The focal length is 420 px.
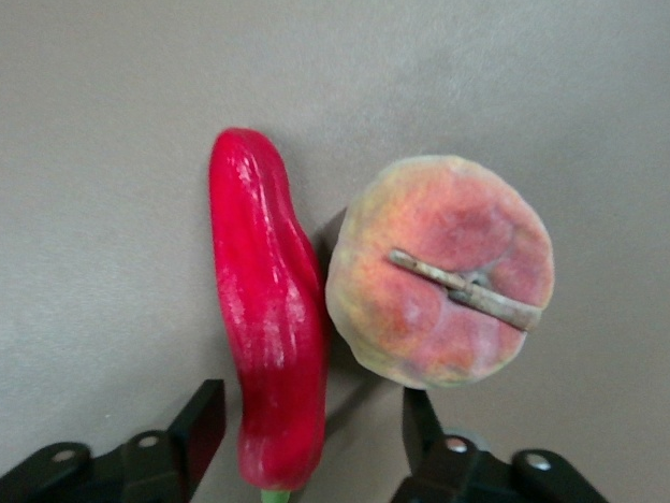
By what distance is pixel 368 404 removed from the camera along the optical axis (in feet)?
0.605

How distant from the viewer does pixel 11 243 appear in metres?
0.161

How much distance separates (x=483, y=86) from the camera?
182mm

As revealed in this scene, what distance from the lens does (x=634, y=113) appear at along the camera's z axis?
193mm

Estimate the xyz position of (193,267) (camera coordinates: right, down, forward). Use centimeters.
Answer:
(-5.8, 0.6, 17.1)

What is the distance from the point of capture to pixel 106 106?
0.535ft

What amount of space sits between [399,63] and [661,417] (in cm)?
21.5

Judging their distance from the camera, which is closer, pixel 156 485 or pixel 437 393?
pixel 156 485

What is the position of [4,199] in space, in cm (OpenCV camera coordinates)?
(-12.7, -2.0, 16.0)

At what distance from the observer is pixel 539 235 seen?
12.2 cm

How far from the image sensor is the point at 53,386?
0.166 m

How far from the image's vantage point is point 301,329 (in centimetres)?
14.2

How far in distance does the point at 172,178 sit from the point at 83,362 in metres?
0.082

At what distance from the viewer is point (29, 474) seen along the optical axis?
9.6cm

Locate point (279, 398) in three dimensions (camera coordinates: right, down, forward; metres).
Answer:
(-0.019, 0.050, 0.142)

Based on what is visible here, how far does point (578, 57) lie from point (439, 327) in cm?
15.2

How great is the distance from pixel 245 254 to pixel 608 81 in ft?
0.596

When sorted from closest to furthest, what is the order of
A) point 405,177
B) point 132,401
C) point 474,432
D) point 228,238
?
point 405,177
point 228,238
point 132,401
point 474,432

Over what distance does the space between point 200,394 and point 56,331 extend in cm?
7.1

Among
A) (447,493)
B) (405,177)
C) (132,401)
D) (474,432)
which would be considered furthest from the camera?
(474,432)

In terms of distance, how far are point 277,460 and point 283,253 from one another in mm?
72

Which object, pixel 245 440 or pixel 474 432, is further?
pixel 474 432

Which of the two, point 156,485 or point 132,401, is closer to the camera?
point 156,485
